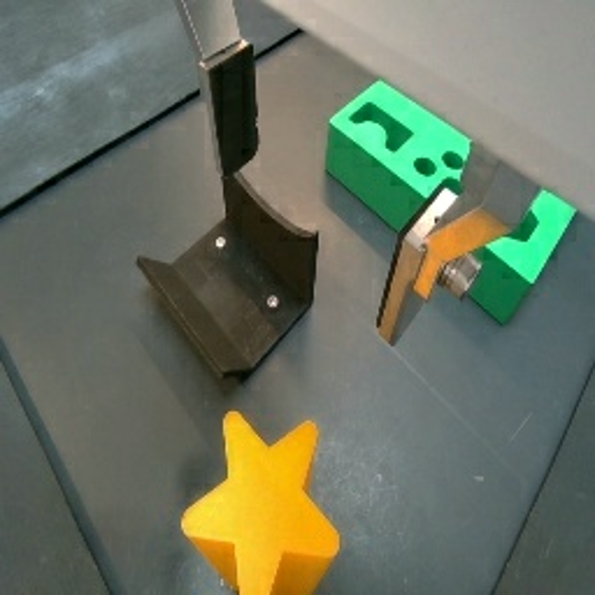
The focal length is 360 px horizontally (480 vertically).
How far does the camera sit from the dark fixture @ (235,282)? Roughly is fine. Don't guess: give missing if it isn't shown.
35 centimeters.
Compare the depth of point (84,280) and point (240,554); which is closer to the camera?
Point (240,554).
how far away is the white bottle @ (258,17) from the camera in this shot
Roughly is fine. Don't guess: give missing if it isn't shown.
missing
